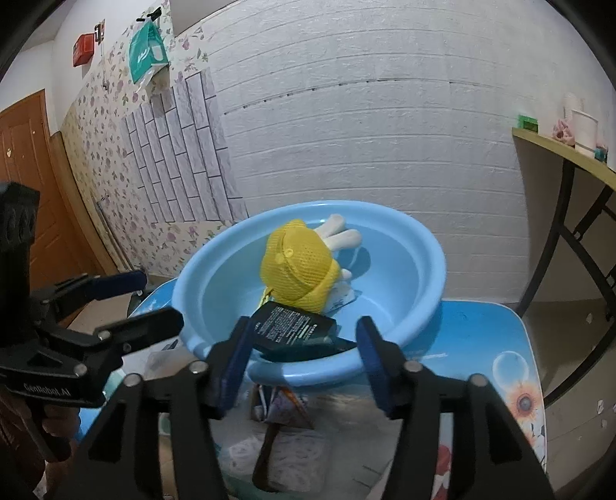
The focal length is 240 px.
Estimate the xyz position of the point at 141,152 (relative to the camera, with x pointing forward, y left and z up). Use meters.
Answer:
(0.804, 0.739, 0.484)

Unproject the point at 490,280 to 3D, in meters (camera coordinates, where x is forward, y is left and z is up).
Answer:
(0.667, -0.680, -0.075)

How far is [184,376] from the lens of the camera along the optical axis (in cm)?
6.6

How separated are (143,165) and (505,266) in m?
1.548

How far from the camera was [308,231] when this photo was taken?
260mm

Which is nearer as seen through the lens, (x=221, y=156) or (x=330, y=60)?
(x=330, y=60)

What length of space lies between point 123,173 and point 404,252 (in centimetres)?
133.6

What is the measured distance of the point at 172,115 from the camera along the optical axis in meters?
0.663

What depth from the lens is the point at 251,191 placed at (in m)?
0.777

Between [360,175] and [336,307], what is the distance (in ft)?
1.585

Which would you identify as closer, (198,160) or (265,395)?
(265,395)

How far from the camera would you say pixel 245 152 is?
691 mm

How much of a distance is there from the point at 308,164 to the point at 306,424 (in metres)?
0.656

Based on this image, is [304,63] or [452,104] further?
[304,63]

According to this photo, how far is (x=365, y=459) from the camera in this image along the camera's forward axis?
5.01 inches

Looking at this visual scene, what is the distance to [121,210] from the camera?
3.583 ft

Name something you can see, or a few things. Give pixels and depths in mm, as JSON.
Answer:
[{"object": "table", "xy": [481, 335], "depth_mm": 191}]

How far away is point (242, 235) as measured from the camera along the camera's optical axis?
0.298 metres
